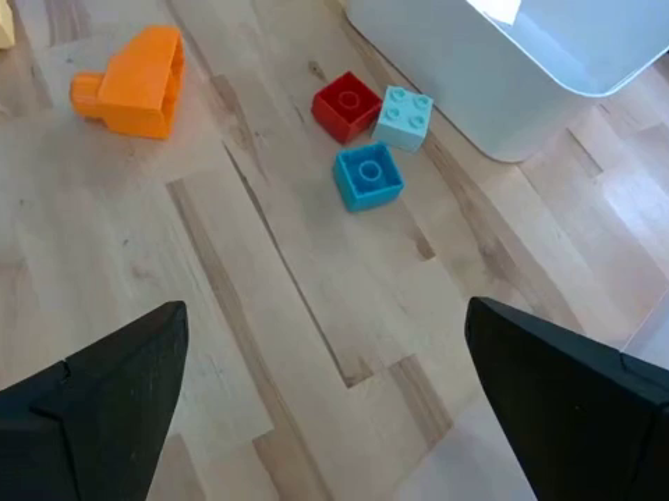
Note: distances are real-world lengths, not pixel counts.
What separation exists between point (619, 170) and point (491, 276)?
135 mm

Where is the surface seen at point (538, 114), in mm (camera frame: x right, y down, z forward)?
(114, -77, 265)

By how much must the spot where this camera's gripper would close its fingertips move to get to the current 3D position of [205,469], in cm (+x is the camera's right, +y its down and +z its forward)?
(-6.5, 9.1, 11.0)

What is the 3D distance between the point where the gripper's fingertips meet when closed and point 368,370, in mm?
151

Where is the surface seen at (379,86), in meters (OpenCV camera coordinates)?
(0.031, -0.116, 0.323)

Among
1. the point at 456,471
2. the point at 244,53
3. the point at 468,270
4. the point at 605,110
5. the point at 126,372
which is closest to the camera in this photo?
the point at 126,372

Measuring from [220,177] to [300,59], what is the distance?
111 millimetres

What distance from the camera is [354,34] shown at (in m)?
0.34

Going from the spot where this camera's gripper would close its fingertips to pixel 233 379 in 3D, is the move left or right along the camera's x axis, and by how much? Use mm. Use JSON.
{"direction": "left", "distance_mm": 55}

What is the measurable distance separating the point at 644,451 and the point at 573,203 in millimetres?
284

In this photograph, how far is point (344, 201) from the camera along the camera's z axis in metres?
0.28

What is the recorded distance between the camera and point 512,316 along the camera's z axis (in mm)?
96

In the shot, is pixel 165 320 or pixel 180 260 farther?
pixel 180 260

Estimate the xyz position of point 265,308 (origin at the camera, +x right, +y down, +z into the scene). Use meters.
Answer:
(-0.039, 0.032, 0.254)

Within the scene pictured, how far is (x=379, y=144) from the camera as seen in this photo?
277 mm

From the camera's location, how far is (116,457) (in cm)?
6.9

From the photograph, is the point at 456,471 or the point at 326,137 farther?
the point at 326,137

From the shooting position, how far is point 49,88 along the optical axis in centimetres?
27.7

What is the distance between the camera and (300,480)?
0.744 feet

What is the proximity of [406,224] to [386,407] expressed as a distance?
0.11m

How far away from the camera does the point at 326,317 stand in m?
0.26

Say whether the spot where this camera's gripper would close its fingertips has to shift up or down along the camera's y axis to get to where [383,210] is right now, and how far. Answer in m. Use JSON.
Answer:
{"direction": "up", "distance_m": 0.043}

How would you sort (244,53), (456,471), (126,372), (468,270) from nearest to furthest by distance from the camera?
1. (126,372)
2. (456,471)
3. (468,270)
4. (244,53)

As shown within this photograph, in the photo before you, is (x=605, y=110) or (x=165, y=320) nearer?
(x=165, y=320)

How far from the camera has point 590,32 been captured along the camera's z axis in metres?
0.34

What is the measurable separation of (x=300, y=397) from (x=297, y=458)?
0.03m

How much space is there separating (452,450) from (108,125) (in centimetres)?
27.3
